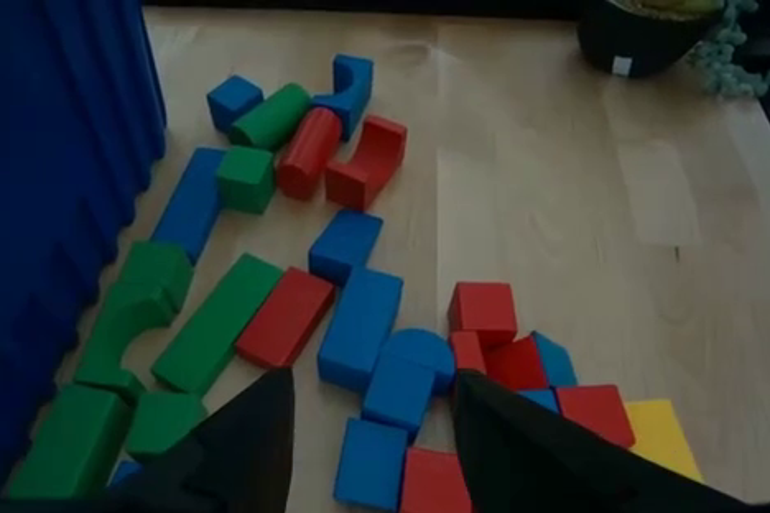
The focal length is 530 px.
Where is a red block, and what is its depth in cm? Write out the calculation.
Position in the image: (280, 329)
Edges: (257, 364), (313, 276)
Apparent size = √((313 − 257)² + (364 − 276)²) = 104 px
Actual size ≈ 6.1 cm
Depth = focal length × actual size / apparent size = 530 × 6.1 / 104 = 31.1 cm
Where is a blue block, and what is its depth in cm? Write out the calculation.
Position in the image: (367, 484)
Edges: (364, 505), (380, 424)
Apparent size = √((380 − 364)² + (505 − 424)²) = 83 px
Actual size ≈ 3.7 cm
Depth = focal length × actual size / apparent size = 530 × 3.7 / 83 = 23.6 cm
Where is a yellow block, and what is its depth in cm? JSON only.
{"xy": [660, 444], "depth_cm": 25.5}
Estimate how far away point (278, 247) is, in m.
0.345
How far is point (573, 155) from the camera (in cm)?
38.5
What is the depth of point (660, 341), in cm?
30.3
